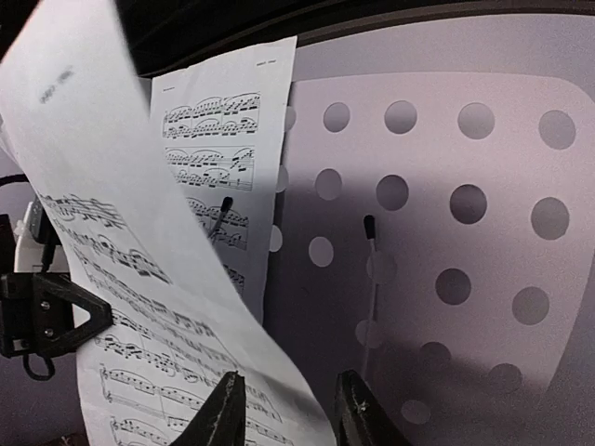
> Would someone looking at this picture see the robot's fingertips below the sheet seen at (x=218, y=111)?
yes
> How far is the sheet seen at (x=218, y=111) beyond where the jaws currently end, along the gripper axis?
22.5 cm
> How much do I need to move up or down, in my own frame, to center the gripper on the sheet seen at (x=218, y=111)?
up 6.2 cm
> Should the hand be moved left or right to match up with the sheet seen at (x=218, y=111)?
left
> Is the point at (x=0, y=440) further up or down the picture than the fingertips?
down
